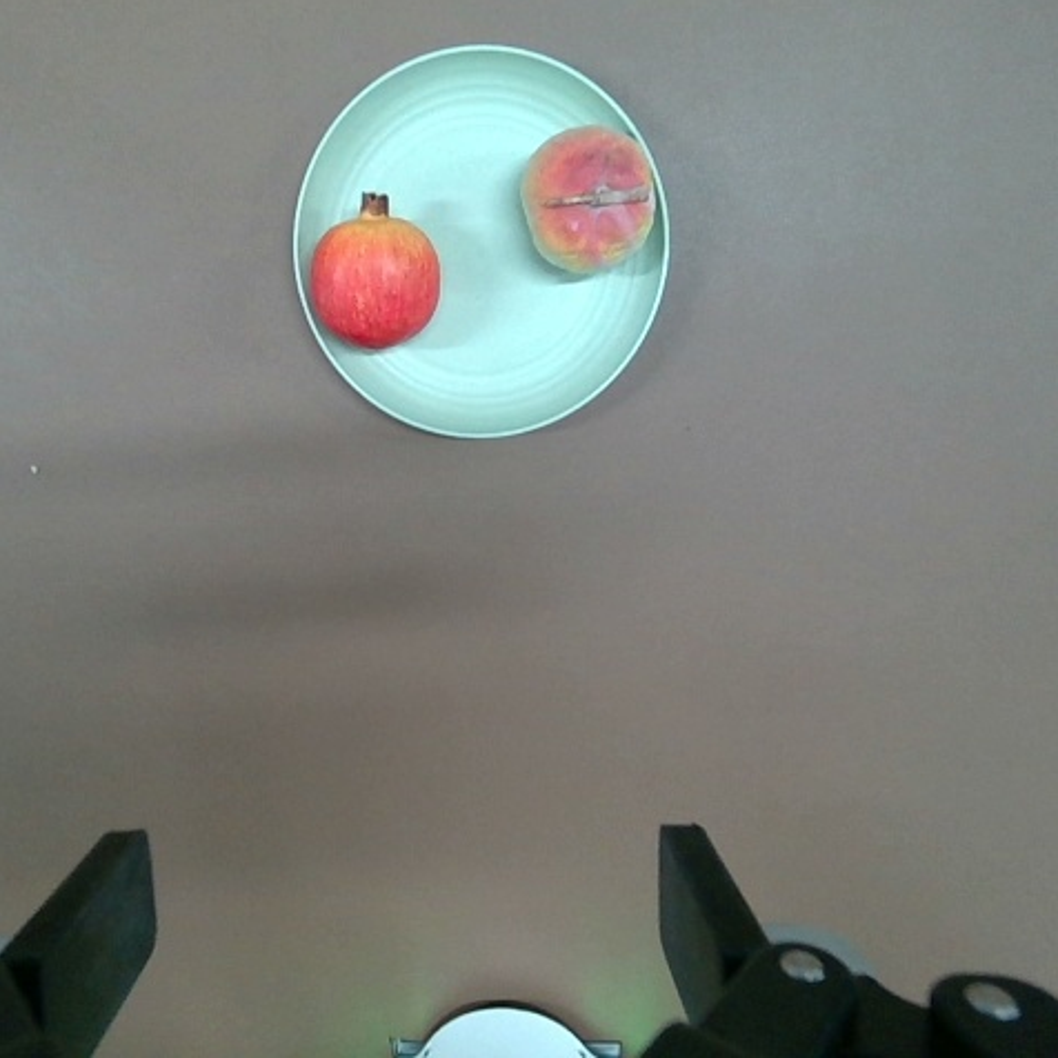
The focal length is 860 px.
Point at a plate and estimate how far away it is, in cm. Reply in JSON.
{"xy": [525, 341], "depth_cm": 54.6}
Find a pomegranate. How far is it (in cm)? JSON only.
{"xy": [376, 274], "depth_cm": 48.1}
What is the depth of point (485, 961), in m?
0.672
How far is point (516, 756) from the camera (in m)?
0.626
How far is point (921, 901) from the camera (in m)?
0.630
